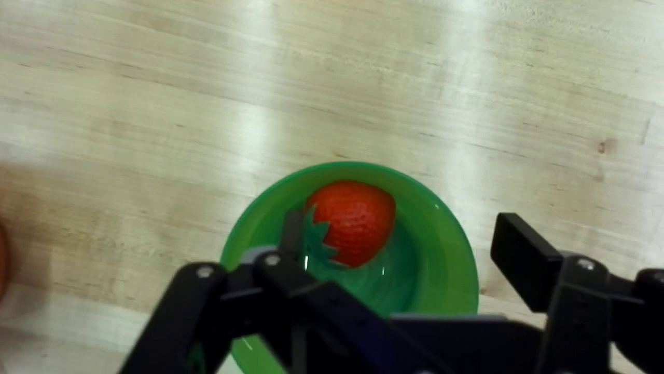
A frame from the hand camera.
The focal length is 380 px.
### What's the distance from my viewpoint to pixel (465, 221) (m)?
0.221 metres

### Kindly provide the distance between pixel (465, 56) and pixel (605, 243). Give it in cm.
13.5 centimetres

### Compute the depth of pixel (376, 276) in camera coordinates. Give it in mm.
206 millimetres

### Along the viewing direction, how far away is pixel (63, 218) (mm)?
221 millimetres

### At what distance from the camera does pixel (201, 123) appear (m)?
0.220 metres

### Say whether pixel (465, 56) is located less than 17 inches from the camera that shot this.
yes

